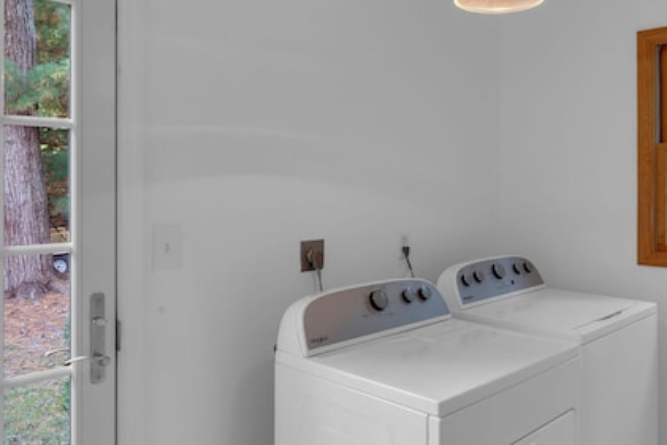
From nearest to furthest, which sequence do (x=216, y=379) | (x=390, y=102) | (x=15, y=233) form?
1. (x=15, y=233)
2. (x=216, y=379)
3. (x=390, y=102)

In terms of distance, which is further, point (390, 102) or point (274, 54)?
point (390, 102)

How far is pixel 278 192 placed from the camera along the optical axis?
2.10 m

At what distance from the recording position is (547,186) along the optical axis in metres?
2.82

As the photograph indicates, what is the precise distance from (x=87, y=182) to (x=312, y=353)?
81 cm

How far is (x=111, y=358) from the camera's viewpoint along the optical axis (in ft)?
5.79

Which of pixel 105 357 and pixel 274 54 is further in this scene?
pixel 274 54

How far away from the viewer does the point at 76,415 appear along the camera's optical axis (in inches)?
67.8

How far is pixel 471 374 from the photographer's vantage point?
5.22ft

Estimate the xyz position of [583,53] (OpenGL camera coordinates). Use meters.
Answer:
(1.19, 0.81, -2.65)

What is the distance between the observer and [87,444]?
5.71ft

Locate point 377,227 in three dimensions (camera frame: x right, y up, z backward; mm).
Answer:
(189, -18, -2438)

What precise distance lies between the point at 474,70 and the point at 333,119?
99 cm

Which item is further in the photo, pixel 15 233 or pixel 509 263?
pixel 509 263

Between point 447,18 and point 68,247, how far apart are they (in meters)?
1.94

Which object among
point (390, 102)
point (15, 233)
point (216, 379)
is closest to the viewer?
point (15, 233)

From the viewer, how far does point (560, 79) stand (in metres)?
2.74

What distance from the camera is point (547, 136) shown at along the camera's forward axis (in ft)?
9.20

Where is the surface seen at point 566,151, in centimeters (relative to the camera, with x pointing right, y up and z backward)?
(113, 35, -274)

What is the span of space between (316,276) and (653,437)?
5.07 feet

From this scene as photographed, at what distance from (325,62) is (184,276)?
955mm

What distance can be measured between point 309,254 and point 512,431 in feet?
3.09

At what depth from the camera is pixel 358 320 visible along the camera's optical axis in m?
1.92
